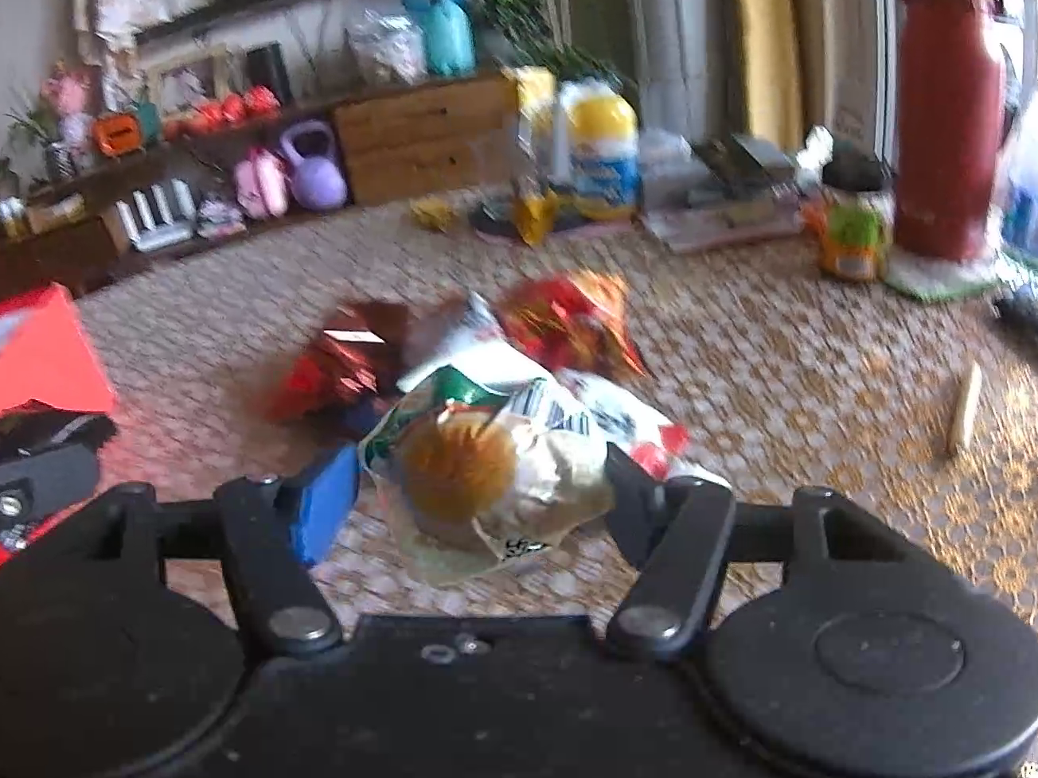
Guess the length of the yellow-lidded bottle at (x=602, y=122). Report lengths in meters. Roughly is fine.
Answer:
0.11 metres.
